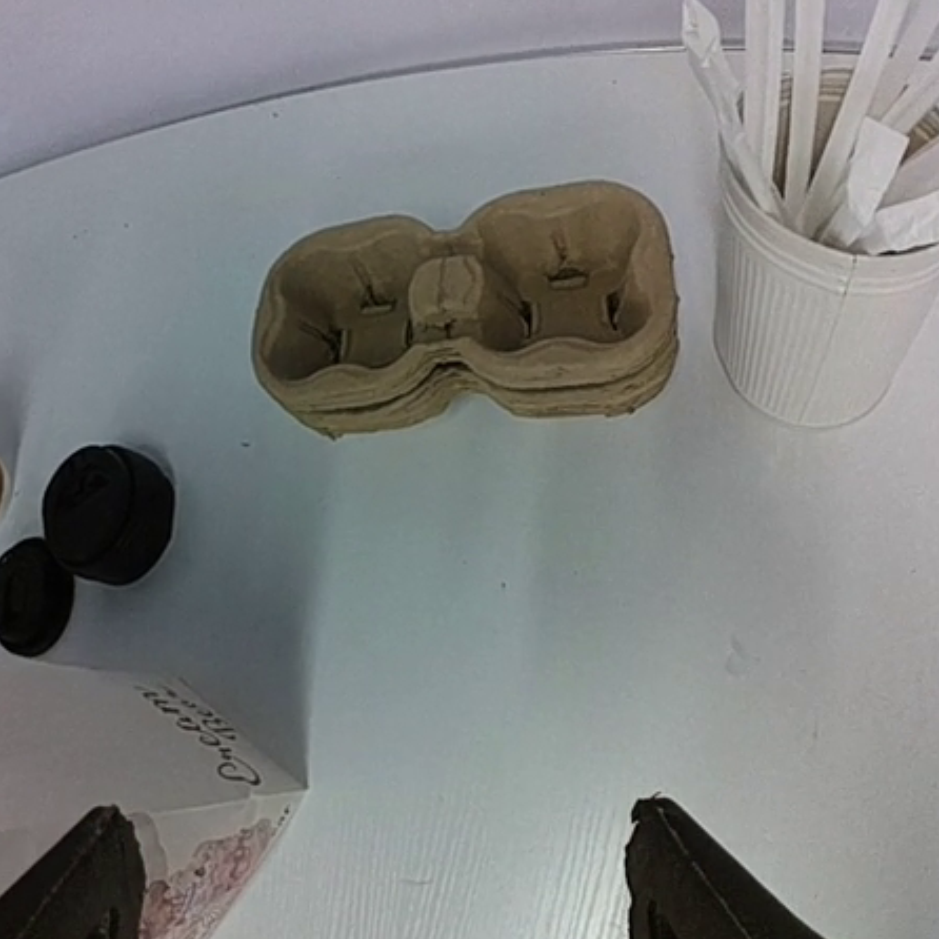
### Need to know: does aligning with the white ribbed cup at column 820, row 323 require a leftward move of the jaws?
No

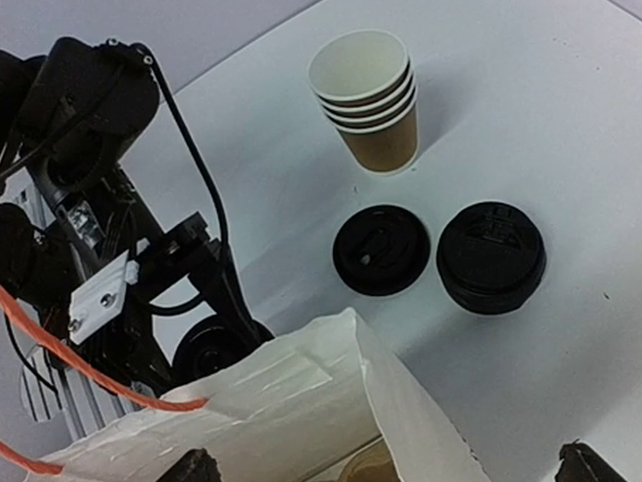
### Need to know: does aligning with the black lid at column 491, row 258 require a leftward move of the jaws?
No

